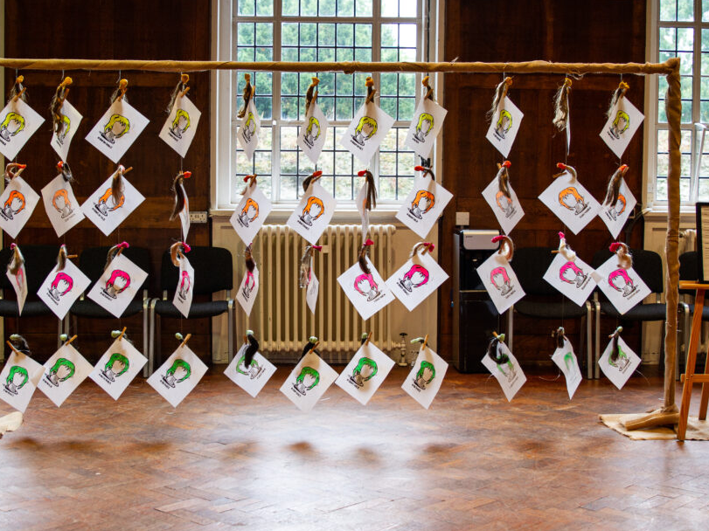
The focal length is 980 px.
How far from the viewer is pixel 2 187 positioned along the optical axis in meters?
6.79

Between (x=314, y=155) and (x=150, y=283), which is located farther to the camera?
(x=150, y=283)

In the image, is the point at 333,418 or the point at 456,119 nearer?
the point at 333,418

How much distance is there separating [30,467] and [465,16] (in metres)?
4.28

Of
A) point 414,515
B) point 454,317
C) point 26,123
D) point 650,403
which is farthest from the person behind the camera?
point 454,317

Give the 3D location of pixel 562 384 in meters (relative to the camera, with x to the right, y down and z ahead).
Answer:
(1.34, 0.77, 6.39)

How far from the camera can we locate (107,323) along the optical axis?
22.1 ft

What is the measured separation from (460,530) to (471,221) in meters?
3.65

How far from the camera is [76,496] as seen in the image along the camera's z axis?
3.87 m

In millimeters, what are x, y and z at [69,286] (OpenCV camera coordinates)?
(-1366, 99, 4660)

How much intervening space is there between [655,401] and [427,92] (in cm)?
256

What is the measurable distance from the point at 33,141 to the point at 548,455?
4.13m

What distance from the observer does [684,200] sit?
737 centimetres

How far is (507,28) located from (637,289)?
2660 mm

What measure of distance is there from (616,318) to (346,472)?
3100 mm

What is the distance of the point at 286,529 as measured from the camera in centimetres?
351

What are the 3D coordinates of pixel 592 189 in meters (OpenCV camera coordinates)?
(1.68, -0.53, 6.99)

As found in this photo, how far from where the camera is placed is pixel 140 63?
4.60 m

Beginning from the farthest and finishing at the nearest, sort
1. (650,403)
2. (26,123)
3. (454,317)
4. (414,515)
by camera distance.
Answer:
(454,317) > (650,403) > (26,123) > (414,515)

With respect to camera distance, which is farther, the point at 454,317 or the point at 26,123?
the point at 454,317

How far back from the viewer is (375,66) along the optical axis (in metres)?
4.71

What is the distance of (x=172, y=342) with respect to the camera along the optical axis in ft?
22.5

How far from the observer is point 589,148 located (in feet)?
22.8
